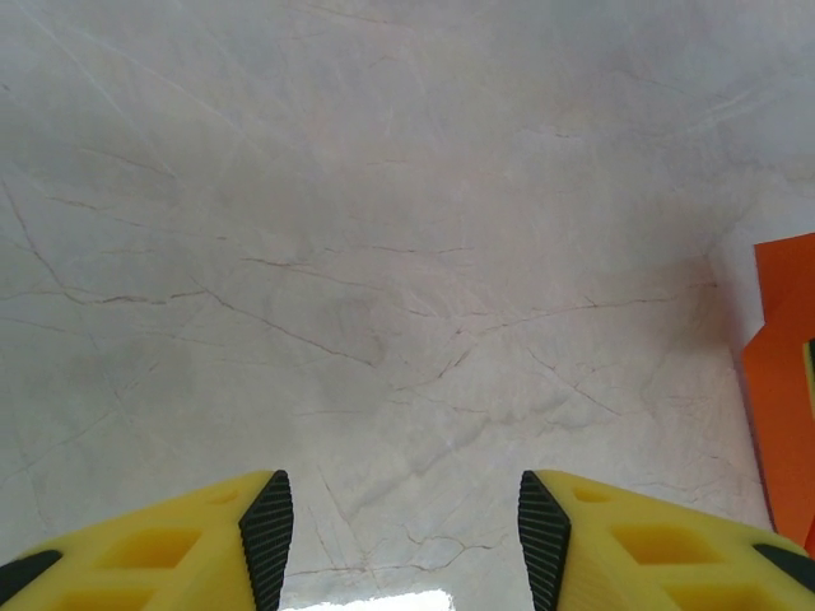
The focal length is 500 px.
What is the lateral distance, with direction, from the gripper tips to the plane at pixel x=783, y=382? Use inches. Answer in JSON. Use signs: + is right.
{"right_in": 7.7}
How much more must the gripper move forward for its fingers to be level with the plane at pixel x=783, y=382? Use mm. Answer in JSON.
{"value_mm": 142}
